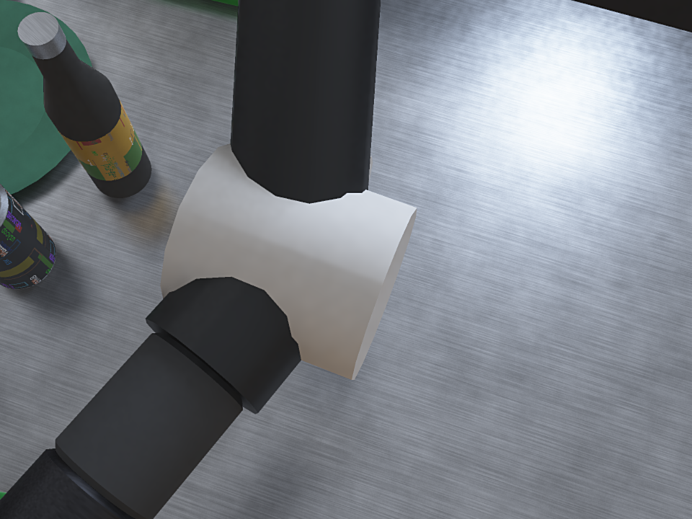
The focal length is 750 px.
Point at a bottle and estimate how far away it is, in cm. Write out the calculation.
Location: (86, 111)
Edge pixels: (53, 123), (111, 85)
Size in the image = sqrt((111 - 53)**2 + (123 - 85)**2) = 69 px
Actual size ~ 5.9 cm
Depth = focal length * actual size / size in the image = 750 * 5.9 / 69 = 64.1 cm
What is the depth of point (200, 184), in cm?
34.7
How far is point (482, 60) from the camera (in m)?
0.827
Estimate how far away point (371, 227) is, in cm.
34.2
